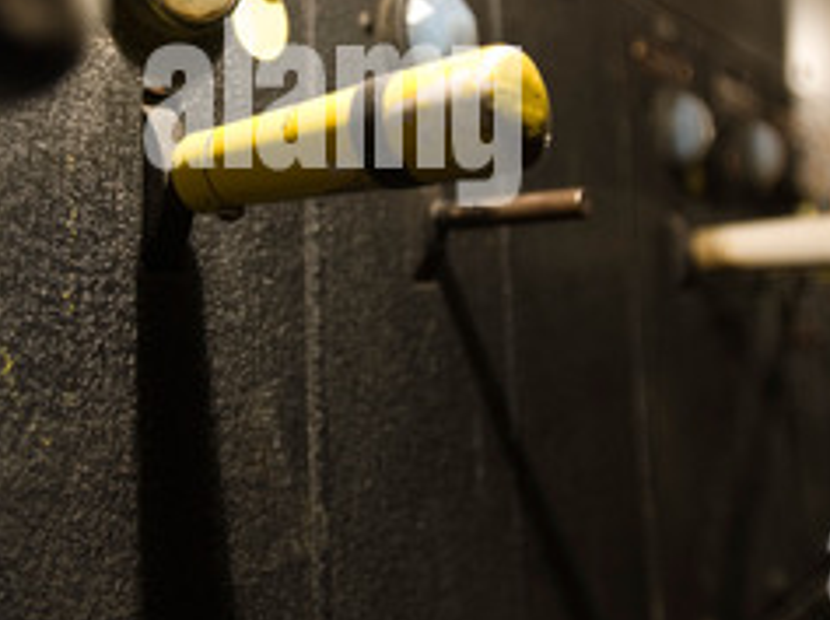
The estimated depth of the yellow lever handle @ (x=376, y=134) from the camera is 283 mm.
